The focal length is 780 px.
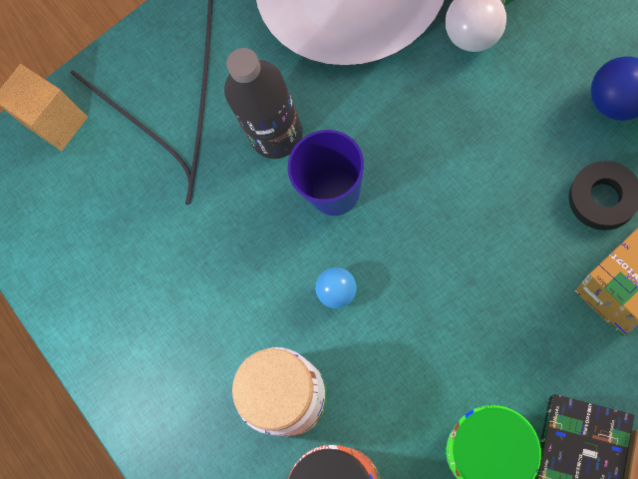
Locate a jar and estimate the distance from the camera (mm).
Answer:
(279,392), 728 mm

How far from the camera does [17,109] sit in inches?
34.33

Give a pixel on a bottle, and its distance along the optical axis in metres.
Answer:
(262,104), 0.774 metres

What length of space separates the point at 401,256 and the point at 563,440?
0.246 m

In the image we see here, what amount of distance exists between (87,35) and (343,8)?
3.735 feet

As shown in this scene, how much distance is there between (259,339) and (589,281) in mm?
342

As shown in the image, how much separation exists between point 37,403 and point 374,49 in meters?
1.149

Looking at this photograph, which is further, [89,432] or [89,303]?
[89,432]

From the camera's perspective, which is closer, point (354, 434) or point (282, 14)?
point (354, 434)

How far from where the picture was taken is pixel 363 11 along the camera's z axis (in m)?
0.926

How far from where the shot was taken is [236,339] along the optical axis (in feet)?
2.771

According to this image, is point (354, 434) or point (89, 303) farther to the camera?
point (89, 303)

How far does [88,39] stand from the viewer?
1.880 metres

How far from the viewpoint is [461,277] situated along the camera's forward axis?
2.720 feet

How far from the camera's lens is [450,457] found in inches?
25.89

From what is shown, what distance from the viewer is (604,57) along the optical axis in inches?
34.38

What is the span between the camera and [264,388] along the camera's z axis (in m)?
0.731

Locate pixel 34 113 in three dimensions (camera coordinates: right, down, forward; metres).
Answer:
(-0.314, -0.139, 0.868)

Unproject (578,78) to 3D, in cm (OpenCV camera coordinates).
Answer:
(28.9, -17.9, 87.1)
